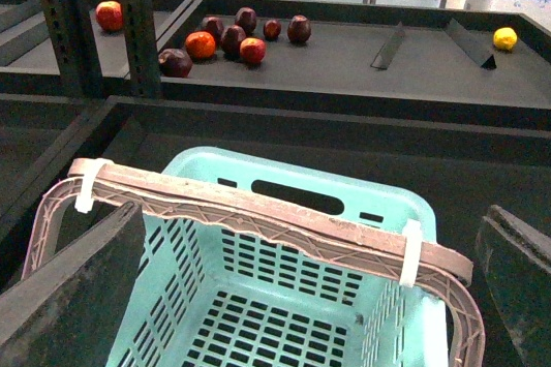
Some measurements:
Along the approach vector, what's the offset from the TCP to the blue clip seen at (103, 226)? Not in this picture
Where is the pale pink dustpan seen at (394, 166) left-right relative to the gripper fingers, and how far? No pale pink dustpan visible
